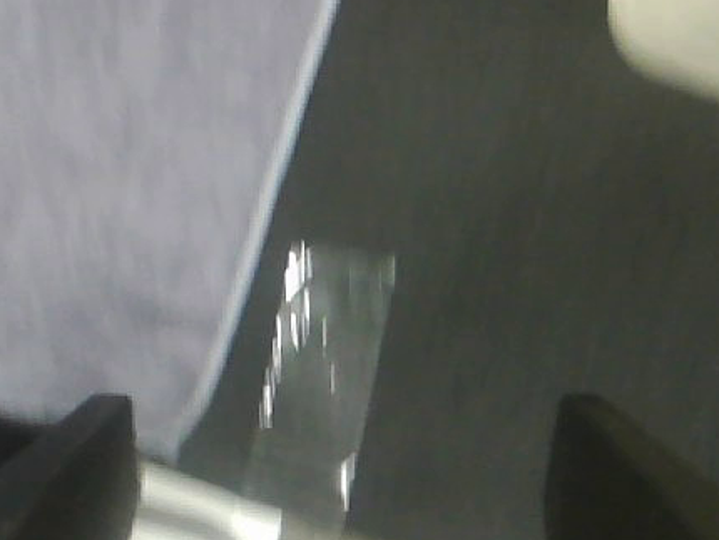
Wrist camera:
[request] the depth at the spot at pixel column 706, row 276?
[reply] 34.4 cm
[request] What depth would a depth sensor at the camera report for the spot at pixel column 489, row 448?
[reply] 35.3 cm
[request] What's the 3D distance the spot at pixel column 243, row 458 to the spot at pixel column 398, row 193?
[reply] 12.9 cm
